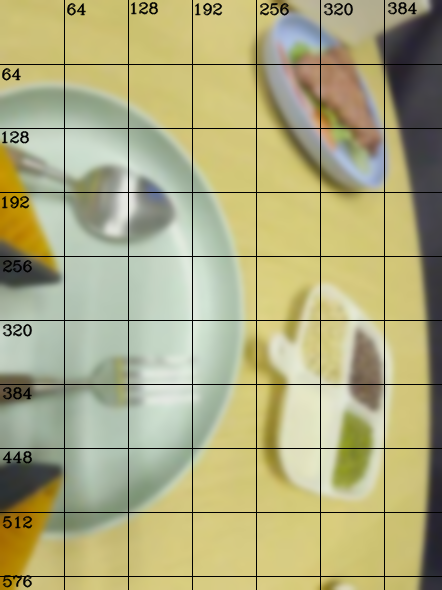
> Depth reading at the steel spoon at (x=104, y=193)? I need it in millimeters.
199 mm
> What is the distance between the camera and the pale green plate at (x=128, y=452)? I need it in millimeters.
185 mm
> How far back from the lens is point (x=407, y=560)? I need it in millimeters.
405 mm
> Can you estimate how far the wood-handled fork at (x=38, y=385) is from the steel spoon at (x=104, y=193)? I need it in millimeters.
101 mm
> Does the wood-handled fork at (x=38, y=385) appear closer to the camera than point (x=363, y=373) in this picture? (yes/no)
yes
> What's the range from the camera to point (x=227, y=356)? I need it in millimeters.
223 mm
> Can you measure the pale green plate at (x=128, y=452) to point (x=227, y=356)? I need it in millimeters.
79 mm
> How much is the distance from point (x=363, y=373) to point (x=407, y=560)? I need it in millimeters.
308 mm
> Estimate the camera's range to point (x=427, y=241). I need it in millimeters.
644 mm
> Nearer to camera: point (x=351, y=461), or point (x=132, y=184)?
point (x=132, y=184)
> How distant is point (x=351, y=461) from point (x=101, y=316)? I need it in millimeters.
270 mm
